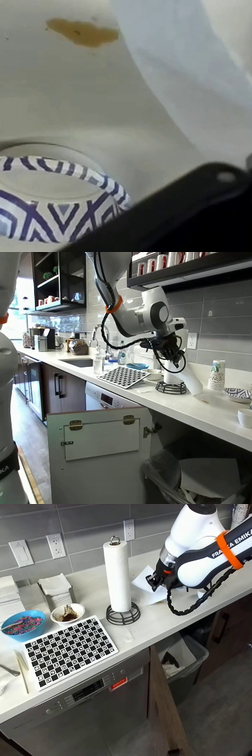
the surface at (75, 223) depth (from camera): 0.522 meters
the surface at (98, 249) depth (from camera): 0.099 meters
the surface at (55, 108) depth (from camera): 0.411 meters
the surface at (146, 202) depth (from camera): 0.112 meters
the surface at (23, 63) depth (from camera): 0.371 meters
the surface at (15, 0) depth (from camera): 0.324 meters
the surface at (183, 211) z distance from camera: 0.107 meters
